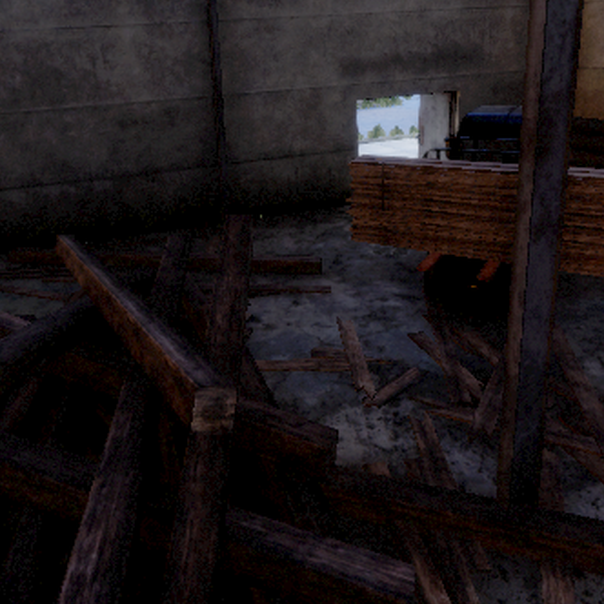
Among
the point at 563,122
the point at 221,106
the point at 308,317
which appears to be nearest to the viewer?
the point at 563,122

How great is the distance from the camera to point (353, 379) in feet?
20.4

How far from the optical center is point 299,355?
22.4 feet

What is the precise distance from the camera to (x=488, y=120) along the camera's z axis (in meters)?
7.47

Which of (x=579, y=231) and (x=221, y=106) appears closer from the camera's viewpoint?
(x=579, y=231)

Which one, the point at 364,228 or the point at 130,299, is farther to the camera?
the point at 364,228

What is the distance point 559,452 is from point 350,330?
100 inches

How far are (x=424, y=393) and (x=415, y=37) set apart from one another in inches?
323

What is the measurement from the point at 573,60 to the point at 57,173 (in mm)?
8835

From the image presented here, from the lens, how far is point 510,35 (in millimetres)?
12181

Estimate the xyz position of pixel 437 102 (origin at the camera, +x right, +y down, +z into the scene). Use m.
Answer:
(3.01, -4.51, 12.90)

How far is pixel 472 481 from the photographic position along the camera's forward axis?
16.7 ft

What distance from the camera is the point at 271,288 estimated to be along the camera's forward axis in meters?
8.27

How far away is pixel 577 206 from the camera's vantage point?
18.9 ft

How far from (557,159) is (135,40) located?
8221mm

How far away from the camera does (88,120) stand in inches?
379

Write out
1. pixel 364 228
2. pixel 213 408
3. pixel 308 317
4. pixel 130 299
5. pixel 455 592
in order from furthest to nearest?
pixel 308 317 → pixel 364 228 → pixel 130 299 → pixel 455 592 → pixel 213 408

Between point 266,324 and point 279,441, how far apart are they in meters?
3.50

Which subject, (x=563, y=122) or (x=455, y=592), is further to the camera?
(x=455, y=592)

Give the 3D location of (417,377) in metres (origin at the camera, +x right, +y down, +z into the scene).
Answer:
(1.14, 0.72, 6.35)

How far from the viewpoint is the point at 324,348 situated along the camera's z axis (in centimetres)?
685

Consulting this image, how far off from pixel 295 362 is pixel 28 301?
4.28 meters

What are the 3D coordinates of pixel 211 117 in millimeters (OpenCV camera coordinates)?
(-1708, -3485, 10448)
